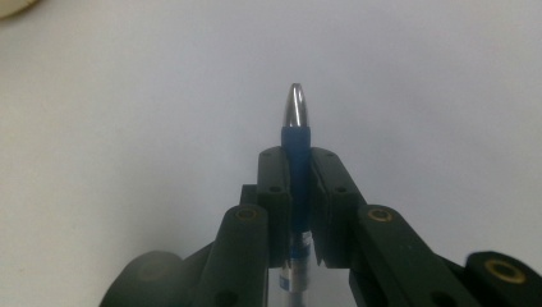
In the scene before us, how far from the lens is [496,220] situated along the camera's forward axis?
0.513 ft

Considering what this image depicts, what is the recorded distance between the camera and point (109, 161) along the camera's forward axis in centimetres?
17.2

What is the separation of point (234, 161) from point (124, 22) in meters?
0.129

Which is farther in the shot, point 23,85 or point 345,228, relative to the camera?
point 23,85

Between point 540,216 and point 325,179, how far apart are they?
0.522 ft

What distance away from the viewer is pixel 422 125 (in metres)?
0.170

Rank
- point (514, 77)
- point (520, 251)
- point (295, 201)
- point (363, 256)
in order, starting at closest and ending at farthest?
point (363, 256) < point (295, 201) < point (520, 251) < point (514, 77)

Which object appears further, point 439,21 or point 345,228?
point 439,21

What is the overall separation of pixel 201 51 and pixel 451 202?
0.182m

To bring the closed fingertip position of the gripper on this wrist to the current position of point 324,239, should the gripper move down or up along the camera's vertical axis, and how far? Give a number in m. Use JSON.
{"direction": "down", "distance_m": 0.018}

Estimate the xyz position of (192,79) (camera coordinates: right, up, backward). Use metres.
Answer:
(-0.051, 0.048, -0.182)

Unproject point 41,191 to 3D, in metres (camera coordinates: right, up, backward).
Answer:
(-0.141, -0.023, -0.170)

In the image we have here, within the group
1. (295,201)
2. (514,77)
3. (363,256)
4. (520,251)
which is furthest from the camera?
(514,77)

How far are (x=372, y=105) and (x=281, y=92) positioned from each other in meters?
0.058

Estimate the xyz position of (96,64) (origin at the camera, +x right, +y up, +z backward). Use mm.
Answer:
(-118, 60, -187)

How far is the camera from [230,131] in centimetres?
17.4

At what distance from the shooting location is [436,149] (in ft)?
0.546

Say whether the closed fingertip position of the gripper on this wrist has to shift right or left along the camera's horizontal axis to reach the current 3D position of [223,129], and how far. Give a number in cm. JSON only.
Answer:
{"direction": "left", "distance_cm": 3.9}

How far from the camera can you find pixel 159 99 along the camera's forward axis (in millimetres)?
180

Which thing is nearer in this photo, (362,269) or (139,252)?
(362,269)

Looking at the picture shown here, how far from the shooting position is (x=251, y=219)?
6.7 centimetres

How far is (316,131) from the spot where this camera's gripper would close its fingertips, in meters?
0.066

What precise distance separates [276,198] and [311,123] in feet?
0.347

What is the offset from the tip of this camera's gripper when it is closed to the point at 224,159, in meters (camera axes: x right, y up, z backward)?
(-0.037, 0.003, -0.057)

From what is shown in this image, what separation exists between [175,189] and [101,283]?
0.216 feet

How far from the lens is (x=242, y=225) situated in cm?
6.5

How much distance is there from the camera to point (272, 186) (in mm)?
78
